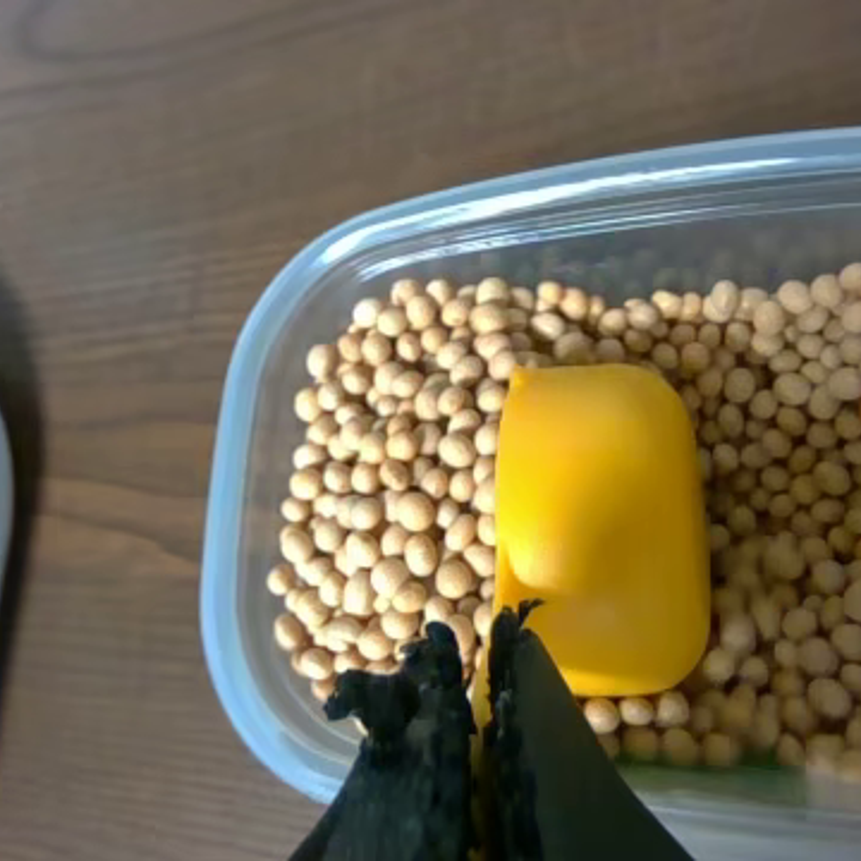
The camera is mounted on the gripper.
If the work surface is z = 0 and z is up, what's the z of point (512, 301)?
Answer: Roughly 5.8 cm.
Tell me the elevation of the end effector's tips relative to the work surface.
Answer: Roughly 10.7 cm.
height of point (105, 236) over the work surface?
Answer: Roughly 0.0 cm.
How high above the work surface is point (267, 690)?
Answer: Roughly 7.0 cm.
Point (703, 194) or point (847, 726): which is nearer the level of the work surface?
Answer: Point (847, 726).
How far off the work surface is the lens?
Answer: Roughly 20.0 cm.
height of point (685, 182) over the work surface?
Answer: Roughly 7.4 cm.
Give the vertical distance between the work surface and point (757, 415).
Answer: Roughly 5.1 cm.
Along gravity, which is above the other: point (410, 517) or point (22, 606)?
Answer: Point (410, 517).
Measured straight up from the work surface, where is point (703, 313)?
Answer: Roughly 5.3 cm.
